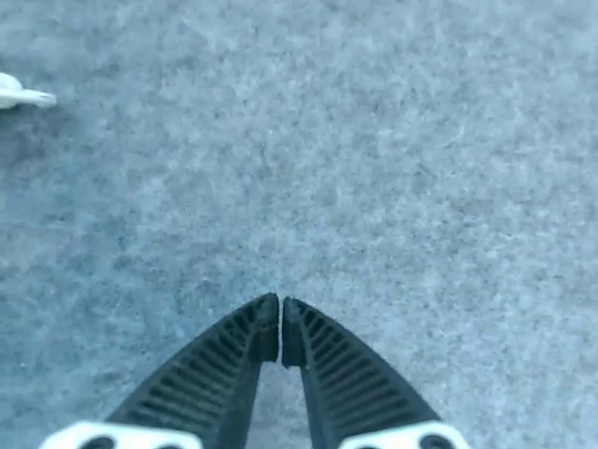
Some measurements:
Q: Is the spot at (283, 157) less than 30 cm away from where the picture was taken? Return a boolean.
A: true
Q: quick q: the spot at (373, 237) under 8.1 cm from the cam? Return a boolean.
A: false
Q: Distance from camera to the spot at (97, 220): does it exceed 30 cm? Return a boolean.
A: false
